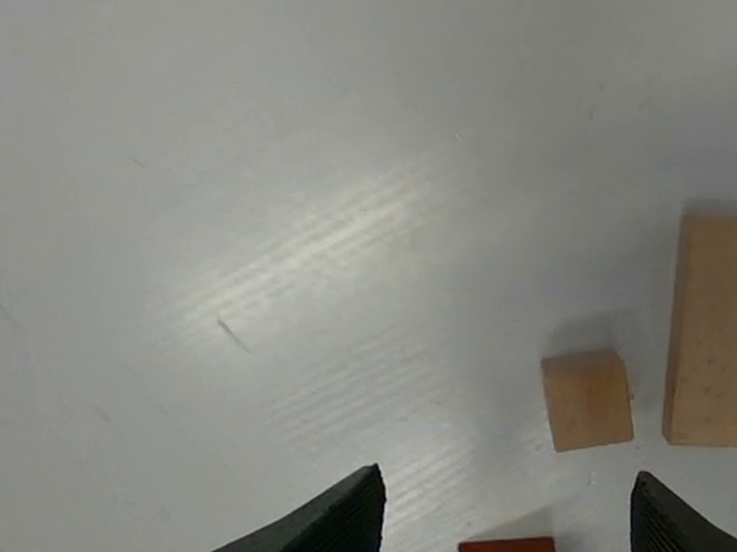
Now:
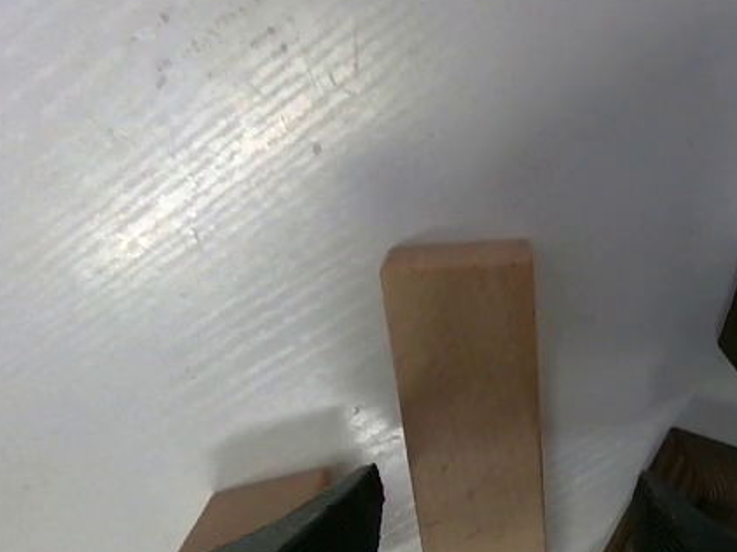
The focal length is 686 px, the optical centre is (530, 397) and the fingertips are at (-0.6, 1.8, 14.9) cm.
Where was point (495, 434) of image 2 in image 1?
[731, 324]
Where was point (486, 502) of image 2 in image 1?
[721, 363]
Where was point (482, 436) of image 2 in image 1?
[723, 325]
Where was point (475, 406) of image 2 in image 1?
[722, 306]
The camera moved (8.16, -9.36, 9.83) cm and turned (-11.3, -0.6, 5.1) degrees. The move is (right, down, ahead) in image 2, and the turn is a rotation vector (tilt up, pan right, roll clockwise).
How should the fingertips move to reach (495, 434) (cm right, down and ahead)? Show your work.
Same point in image 1: (731, 324)
Lens distortion: small
Without the rotation = (731, 324) rotated by (11.3, 0.6, -5.1) degrees = (734, 163)
Disparity in y = 163 − 434 = -271 px
Pixels from centre = 163 − 397 = -234 px
Depth = (focal length × move down − pixels from centre × move ahead) / disparity = (686 × (-9.36) − (-234) × 9.83) / (-271) = (-6420.96 − (-2300.22)) / (-271) = -4120.74 / (-271) = 15.2 cm
Right of the camera = (x − centre x) × depth / focal length = (495 − 530) × 15.2 / 686 = -0.8 cm
Down from the camera = (y − centre y) × depth / focal length = (434 − 397) × 15.2 / 686 = 0.8 cm
From the fingertips = (right, down, depth) − fingertips = (-0.8, 0.8, 15.2) − (-0.6, 1.8, 14.9) = (-0.2, -1.0, 0.3) cm
Between the fingers? maybe
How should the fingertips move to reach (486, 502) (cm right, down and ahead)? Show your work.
Same point in image 1: (721, 363)
Lens distortion: small
Without the rotation = (721, 363) rotated by (11.3, 0.6, -5.1) degrees = (725, 206)
Disparity in y = 206 − 502 = -296 px
Pixels from centre = 206 − 397 = -191 px
Depth = (focal length × move down − pixels from centre × move ahead) / disparity = (686 × (-9.36) − (-191) × 9.83) / (-296) = (-6420.96 − (-1877.53)) / (-296) = -4543.43 / (-296) = 15.3 cm
Right of the camera = (x − centre x) × depth / focal length = (486 − 530) × 15.3 / 686 = -1.0 cm
Down from the camera = (y − centre y) × depth / focal length = (502 − 397) × 15.3 / 686 = 2.3 cm
From the fingertips = (right, down, depth) − fingertips = (-1.0, 2.3, 15.3) − (-0.6, 1.8, 14.9) = (-0.4, 0.5, 0.4) cm
Between the fingers? yes
